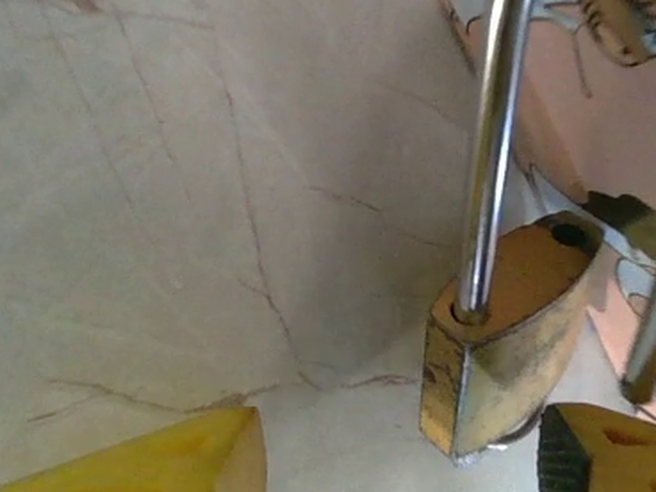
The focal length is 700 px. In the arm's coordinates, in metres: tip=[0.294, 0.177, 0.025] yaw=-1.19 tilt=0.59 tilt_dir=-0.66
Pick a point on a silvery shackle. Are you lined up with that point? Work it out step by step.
Silvery shackle: pixel (491, 116)
Going straight down, the gripper lands at: (357, 401)
Error right in the image ≈ 0.001 m
Error up in the image ≈ 0.045 m
Image right, in the arm's axes = (cos(yaw), sin(yaw)) = (cos(-1.19), sin(-1.19)) = (0.372, -0.928)
Image up, in the arm's axes = (-sin(yaw), cos(yaw)) = (0.928, 0.372)
Move = error right × image right + error up × image up = 0.001 × (0.372, -0.928) + 0.045 × (0.928, 0.372) = (0.042, 0.016) m
Target = tip + move = (0.294, 0.177) + (0.042, 0.016) = (0.336, 0.193) m
Length of the move = √(0.042² + 0.016²) = 0.045 m
Lined up (within 0.02 m)? 0.045 ≥ 0.02, so no
